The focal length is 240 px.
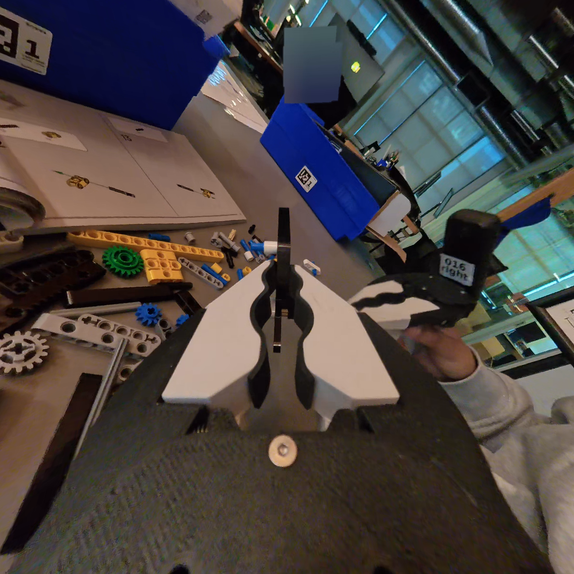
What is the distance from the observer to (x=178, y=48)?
0.201 metres

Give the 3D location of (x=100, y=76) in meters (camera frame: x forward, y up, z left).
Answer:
(0.191, 0.167, 0.148)

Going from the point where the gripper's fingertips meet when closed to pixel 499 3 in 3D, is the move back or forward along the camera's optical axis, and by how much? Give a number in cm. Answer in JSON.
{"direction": "forward", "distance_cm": 281.8}

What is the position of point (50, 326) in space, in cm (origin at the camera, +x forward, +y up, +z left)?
(10.7, -1.7, 10.4)

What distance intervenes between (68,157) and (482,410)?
47.3 cm

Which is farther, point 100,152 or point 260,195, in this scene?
point 260,195

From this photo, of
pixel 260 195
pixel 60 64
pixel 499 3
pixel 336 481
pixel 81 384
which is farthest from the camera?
pixel 499 3

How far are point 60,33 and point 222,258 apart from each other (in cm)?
17.8

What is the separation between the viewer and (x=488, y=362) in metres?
3.482

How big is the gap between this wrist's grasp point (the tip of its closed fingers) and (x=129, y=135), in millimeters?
200

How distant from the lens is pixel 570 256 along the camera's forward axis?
4501 mm

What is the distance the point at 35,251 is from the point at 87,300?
1.44 inches

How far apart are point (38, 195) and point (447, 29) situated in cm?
611.0

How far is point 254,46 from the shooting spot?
1798mm

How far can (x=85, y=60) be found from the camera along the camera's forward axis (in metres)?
0.177

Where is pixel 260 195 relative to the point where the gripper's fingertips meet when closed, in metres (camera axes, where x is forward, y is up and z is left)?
(0.202, 0.121, 0.039)

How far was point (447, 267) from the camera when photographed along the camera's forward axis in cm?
28.2

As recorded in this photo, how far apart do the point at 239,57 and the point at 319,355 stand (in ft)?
19.948

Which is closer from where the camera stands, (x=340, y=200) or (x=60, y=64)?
(x=60, y=64)

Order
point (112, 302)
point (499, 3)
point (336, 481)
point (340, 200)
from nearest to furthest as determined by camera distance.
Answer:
1. point (336, 481)
2. point (112, 302)
3. point (340, 200)
4. point (499, 3)

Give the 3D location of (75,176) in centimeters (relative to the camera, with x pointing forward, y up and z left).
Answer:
(15.4, 7.1, 13.6)

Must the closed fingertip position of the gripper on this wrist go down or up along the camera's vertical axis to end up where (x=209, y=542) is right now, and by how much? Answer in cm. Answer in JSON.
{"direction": "down", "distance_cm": 5.6}

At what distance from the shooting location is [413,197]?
4.983ft

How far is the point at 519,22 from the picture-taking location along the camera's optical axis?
2.948 m

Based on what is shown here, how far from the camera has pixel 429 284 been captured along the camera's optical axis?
278 millimetres

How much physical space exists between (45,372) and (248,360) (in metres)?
0.097
